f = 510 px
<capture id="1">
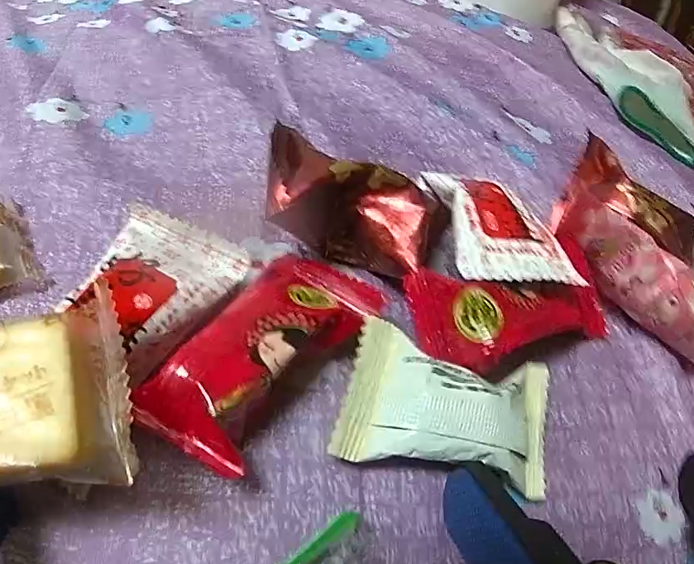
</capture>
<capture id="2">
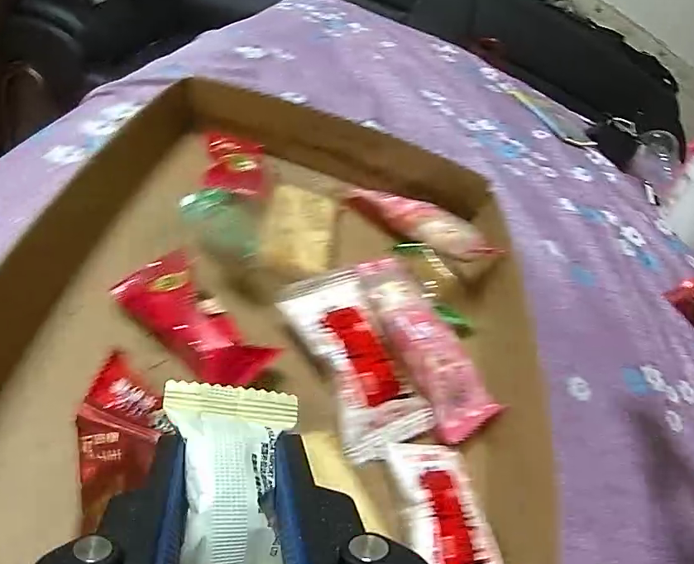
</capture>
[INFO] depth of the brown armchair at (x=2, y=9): 36.5 inches
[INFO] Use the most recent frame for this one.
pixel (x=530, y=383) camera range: 8.2 inches
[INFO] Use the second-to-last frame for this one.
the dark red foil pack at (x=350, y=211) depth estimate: 5.8 inches
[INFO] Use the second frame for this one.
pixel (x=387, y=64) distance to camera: 21.3 inches
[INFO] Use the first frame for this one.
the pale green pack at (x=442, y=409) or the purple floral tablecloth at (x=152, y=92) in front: The pale green pack
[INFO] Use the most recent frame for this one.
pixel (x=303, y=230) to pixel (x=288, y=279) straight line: 1.4 inches
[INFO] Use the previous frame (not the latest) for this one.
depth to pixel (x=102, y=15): 10.2 inches
